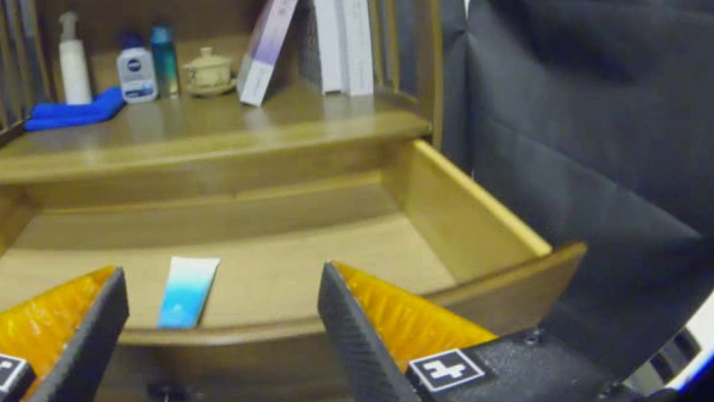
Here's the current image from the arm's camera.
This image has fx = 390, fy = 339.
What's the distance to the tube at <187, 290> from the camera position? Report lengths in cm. 32.6 cm.
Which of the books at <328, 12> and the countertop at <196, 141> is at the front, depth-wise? The countertop.
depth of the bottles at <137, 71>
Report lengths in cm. 52.7 cm.
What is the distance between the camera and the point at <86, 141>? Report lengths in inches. 15.5 in.
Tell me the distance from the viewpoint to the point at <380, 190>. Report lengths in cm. 50.5 cm.
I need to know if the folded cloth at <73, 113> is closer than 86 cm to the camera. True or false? True.
